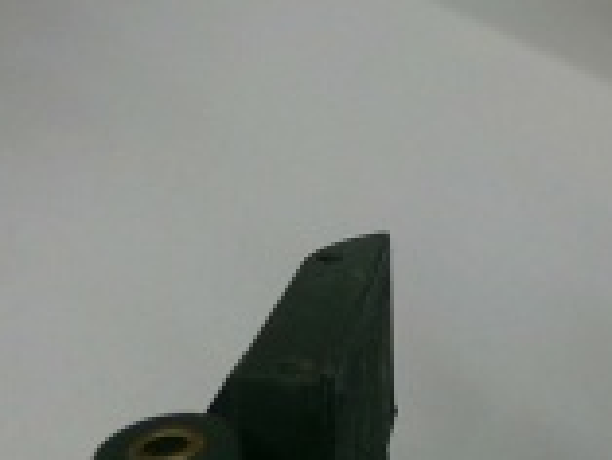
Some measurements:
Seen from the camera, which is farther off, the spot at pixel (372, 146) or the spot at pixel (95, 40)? Comparing the spot at pixel (372, 146) with the spot at pixel (95, 40), the object at greater depth is the spot at pixel (95, 40).
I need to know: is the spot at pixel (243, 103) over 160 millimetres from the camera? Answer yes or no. yes
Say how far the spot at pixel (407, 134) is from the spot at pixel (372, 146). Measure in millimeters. The real-world distance between the spot at pixel (407, 134) and the spot at pixel (372, 146) is approximately 9 millimetres.
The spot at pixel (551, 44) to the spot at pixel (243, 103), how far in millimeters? As the crow flies, the spot at pixel (551, 44) to the spot at pixel (243, 103) is 81 millimetres.
